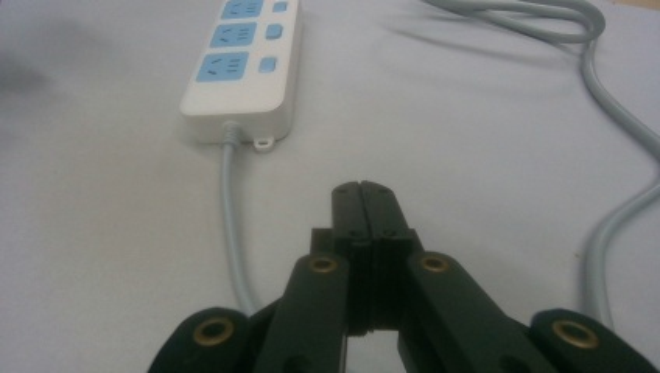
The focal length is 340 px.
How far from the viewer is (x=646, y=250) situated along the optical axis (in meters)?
0.174

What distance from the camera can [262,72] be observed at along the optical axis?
238mm

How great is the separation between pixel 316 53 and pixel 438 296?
10.79 inches

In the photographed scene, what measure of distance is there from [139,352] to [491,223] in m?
0.195

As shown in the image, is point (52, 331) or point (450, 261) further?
point (52, 331)

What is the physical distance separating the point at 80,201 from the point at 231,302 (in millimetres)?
132

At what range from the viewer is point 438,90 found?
0.257 metres

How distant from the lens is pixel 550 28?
293 millimetres

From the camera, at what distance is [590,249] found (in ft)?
0.572

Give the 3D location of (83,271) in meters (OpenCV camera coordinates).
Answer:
(-0.140, 0.048, 0.190)

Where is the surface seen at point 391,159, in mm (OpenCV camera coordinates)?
(41, -18, 222)

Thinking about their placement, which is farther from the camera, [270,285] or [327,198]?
[327,198]

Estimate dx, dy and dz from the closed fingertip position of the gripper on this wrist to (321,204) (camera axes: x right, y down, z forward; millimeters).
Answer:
(-14, 4, 93)

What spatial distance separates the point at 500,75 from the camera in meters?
0.263

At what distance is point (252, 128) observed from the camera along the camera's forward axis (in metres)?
0.224

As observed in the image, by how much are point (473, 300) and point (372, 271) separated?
26 millimetres

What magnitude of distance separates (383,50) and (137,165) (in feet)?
0.710

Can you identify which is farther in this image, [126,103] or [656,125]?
[126,103]

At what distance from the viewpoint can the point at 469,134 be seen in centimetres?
22.9

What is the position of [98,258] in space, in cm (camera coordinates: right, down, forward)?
(-13.3, 4.2, 19.4)

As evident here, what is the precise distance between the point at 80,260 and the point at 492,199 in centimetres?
24.3

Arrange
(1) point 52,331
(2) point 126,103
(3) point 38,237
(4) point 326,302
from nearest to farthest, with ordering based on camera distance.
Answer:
(4) point 326,302
(1) point 52,331
(3) point 38,237
(2) point 126,103

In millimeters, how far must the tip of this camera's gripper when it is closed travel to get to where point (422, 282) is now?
49

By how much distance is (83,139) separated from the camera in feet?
0.838

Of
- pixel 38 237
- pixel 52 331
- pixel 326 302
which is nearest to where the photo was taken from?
pixel 326 302

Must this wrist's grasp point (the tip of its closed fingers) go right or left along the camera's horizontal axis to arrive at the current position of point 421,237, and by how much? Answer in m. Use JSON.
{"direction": "right", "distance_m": 0.042}

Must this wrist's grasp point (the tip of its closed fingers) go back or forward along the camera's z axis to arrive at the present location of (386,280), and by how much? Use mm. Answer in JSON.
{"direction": "back", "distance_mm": 31}
